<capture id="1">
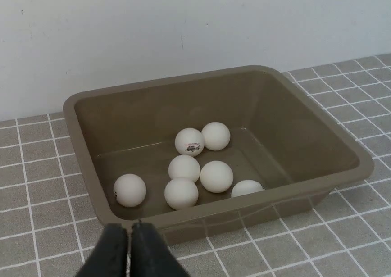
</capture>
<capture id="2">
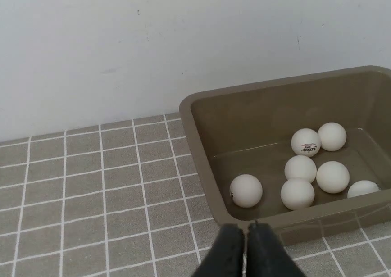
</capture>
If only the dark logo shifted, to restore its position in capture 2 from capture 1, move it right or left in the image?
right
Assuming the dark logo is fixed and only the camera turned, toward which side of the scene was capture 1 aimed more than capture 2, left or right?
right
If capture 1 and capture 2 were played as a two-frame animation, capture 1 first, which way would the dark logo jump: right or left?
right
